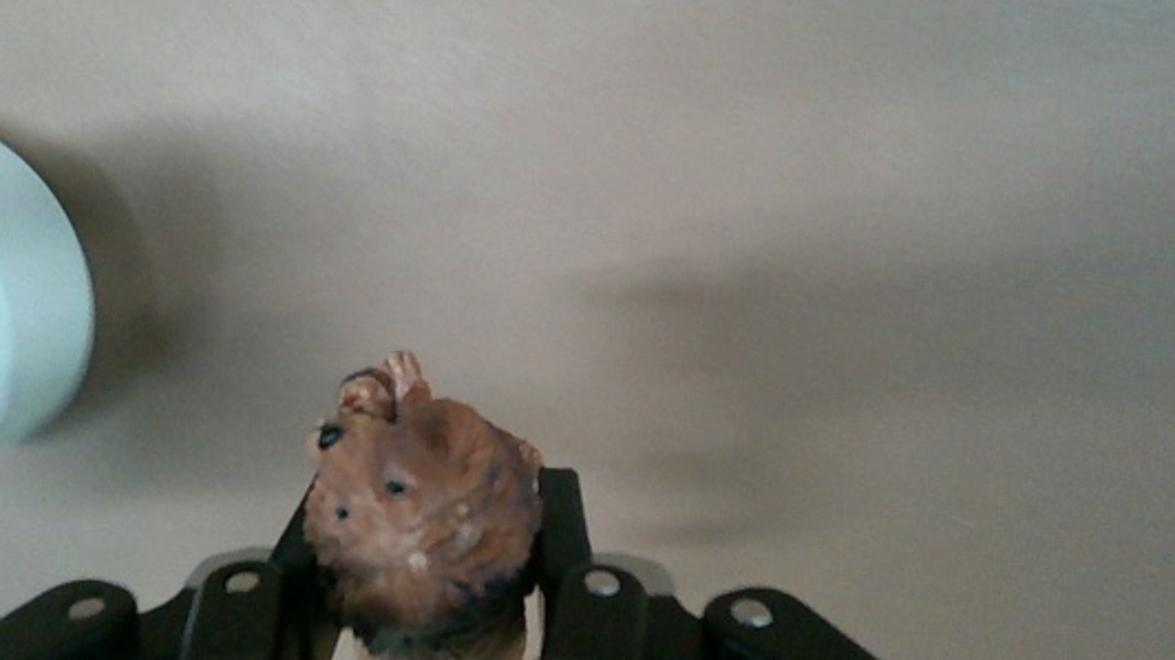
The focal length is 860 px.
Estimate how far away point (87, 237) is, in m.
0.280
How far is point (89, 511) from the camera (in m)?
0.303
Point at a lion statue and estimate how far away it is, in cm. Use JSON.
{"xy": [422, 511], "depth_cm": 11.2}
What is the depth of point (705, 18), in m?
0.227
